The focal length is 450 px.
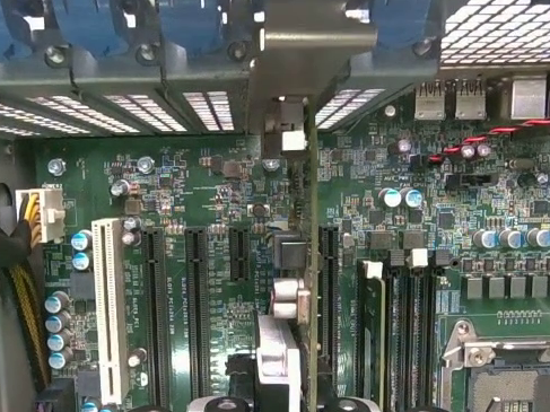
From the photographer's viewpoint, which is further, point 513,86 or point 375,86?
point 513,86

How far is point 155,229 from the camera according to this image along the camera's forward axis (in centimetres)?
20.3

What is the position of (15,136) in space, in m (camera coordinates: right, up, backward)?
(-0.110, 0.030, -0.183)

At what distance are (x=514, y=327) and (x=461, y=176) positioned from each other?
8.2 centimetres

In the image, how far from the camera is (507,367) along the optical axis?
0.219 m

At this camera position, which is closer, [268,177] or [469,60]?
[469,60]

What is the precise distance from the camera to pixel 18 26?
89 millimetres

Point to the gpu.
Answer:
(277, 364)

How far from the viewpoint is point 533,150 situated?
21.8cm

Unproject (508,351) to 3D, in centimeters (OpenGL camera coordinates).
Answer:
(11.4, -7.1, -21.9)

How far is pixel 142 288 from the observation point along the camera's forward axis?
20.8 centimetres

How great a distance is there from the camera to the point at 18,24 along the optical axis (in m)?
0.089

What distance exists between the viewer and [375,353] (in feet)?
0.691

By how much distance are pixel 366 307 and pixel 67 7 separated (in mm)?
168

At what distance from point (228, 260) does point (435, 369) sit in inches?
4.54

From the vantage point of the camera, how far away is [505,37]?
0.478ft

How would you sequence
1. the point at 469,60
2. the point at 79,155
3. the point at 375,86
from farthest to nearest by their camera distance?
the point at 79,155, the point at 469,60, the point at 375,86
